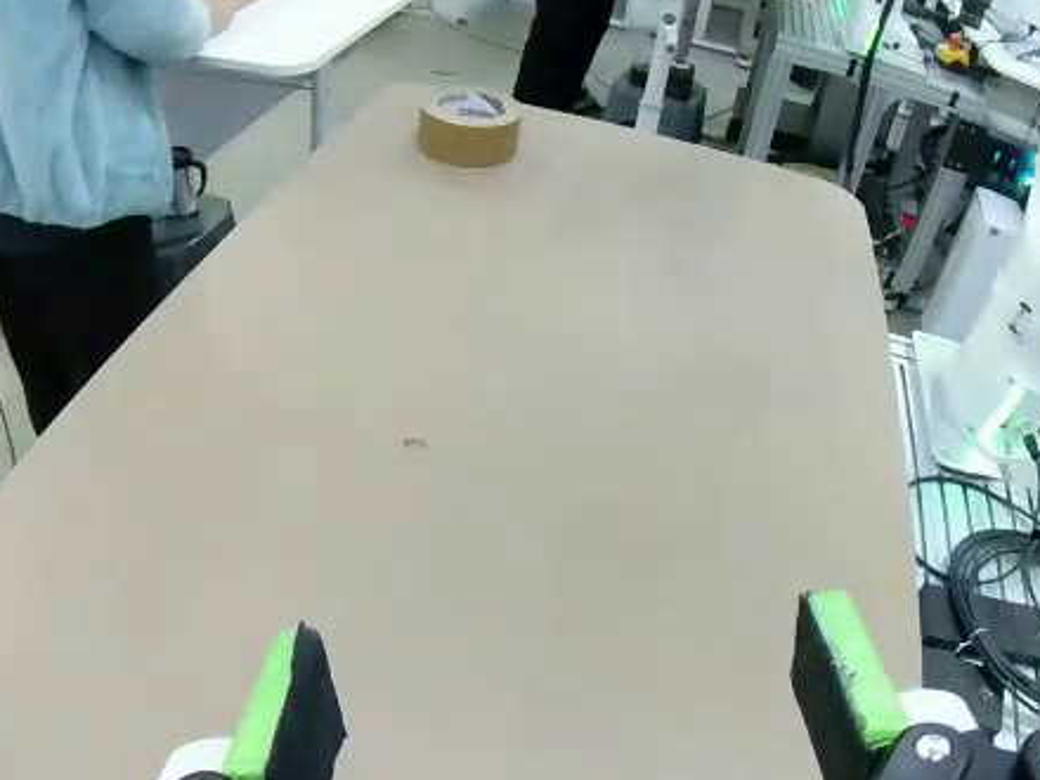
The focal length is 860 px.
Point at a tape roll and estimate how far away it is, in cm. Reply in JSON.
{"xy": [466, 128], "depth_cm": 83.6}
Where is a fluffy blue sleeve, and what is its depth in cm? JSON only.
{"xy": [145, 10], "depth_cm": 68.3}
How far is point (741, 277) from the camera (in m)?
0.77
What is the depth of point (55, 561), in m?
0.46
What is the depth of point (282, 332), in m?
0.64
